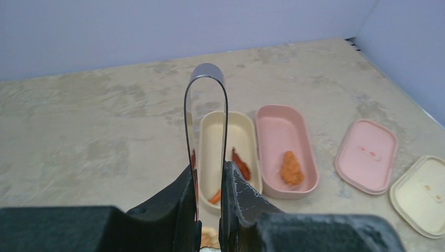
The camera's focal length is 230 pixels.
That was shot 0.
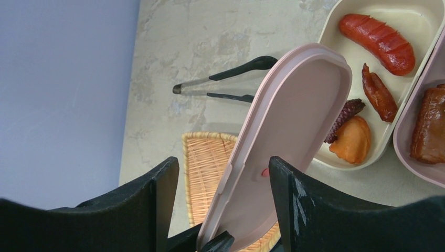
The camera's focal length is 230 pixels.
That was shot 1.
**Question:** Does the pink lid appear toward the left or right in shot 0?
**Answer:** right

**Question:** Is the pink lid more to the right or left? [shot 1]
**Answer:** right

